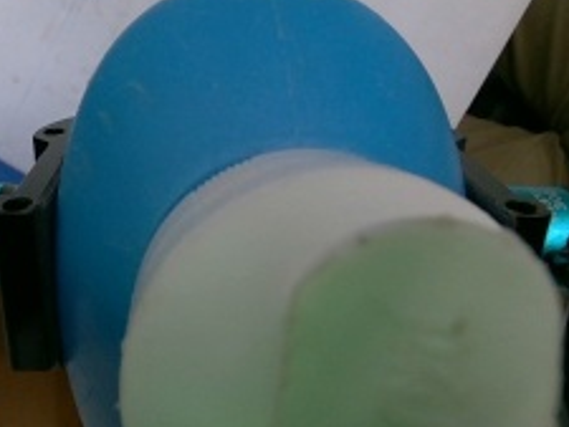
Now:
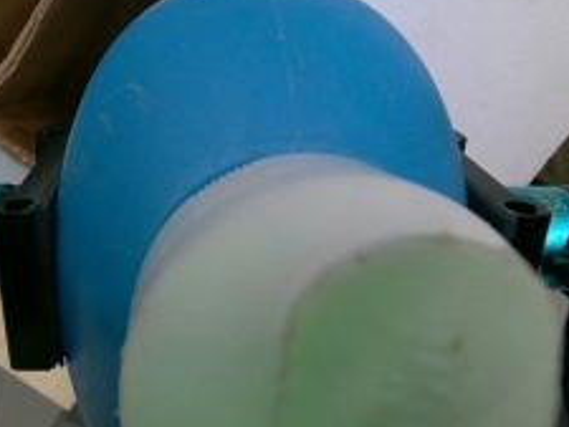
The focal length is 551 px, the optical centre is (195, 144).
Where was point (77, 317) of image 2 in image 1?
on the gripper
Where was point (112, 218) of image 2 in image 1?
on the gripper
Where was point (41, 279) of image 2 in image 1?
on the gripper
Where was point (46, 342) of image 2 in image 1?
on the gripper
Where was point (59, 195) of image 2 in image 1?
on the gripper
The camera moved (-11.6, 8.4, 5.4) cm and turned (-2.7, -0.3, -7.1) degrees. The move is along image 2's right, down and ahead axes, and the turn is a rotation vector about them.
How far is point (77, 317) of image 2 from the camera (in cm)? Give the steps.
In image 1: it moves with the camera, so can't triangulate
Depth ≈ 9.5 cm
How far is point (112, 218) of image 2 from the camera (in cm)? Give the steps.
In image 1: it moves with the camera, so can't triangulate
Depth ≈ 9.1 cm
